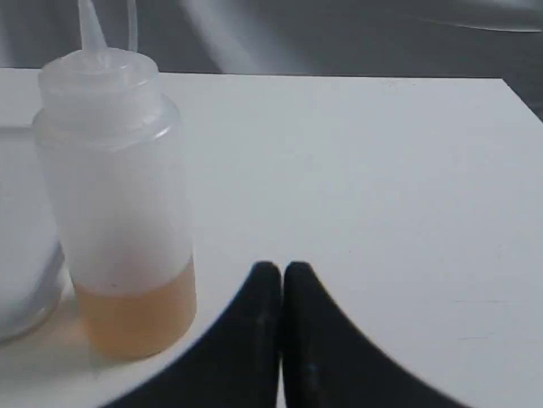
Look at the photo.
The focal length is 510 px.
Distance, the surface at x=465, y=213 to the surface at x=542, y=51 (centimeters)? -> 91.7 cm or so.
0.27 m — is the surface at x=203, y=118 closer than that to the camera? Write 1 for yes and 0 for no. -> 0
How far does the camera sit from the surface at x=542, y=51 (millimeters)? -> Roughly 1160 mm.
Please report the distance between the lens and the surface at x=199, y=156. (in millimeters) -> It's 502 mm away.
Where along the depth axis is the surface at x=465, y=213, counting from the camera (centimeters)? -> Estimated at 45.0 cm.
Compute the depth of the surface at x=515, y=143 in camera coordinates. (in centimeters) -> It's roughly 56.4 cm from the lens.
